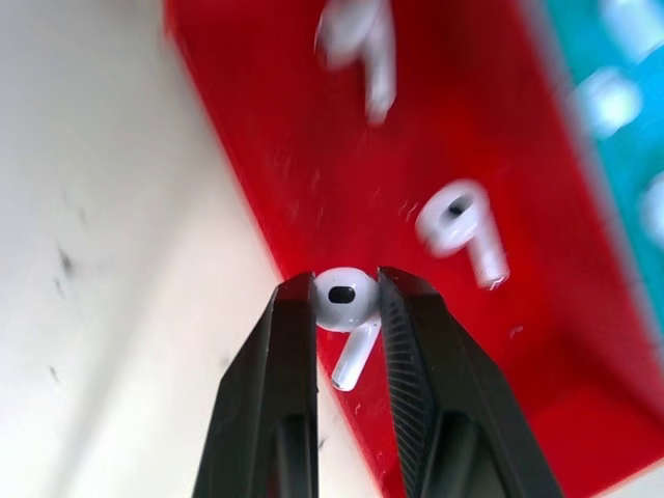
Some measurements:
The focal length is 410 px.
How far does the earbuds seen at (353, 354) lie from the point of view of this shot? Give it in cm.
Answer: 12.0
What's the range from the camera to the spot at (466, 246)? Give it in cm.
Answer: 14.6
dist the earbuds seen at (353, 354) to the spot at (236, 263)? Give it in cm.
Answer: 4.7
